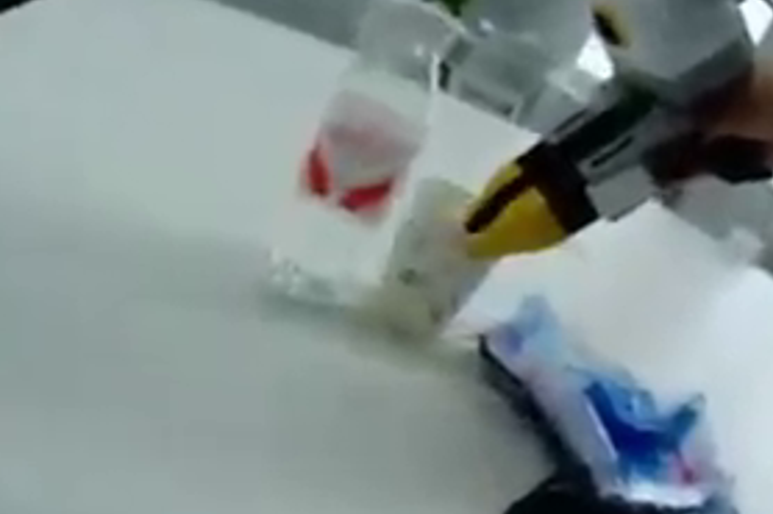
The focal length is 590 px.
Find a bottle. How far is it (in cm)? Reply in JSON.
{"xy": [371, 134], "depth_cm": 28.8}
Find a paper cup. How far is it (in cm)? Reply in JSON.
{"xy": [432, 276], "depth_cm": 33.7}
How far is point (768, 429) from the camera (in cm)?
53.0
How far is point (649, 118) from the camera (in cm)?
26.4
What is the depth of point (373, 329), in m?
0.354
